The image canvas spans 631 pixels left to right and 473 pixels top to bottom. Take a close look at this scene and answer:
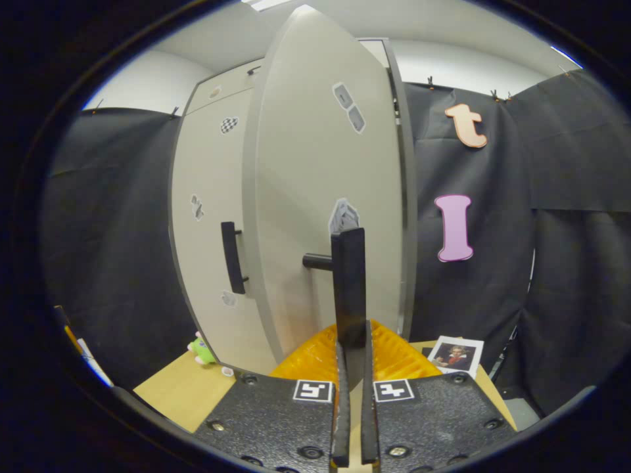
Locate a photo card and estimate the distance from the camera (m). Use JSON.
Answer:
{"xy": [455, 356], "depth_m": 0.434}

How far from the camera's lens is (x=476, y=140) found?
2.124ft

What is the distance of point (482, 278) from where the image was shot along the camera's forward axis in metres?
0.703

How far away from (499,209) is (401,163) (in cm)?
76.0

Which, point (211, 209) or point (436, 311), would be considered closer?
point (211, 209)

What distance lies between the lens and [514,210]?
62.5 centimetres

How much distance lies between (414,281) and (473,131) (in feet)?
2.972

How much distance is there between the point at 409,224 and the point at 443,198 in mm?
586

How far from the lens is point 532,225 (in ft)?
1.931

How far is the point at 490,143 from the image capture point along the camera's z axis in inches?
24.67

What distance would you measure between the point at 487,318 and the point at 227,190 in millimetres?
1193

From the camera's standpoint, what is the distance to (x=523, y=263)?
62.3cm

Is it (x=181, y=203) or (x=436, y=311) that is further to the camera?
(x=436, y=311)

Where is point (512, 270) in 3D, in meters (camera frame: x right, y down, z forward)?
(0.903, 0.181, 0.649)

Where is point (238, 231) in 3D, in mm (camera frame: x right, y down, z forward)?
(-138, -10, 362)

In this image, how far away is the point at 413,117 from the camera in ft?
2.391

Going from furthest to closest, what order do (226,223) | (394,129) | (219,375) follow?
(219,375) → (226,223) → (394,129)

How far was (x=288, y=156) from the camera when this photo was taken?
0.467ft
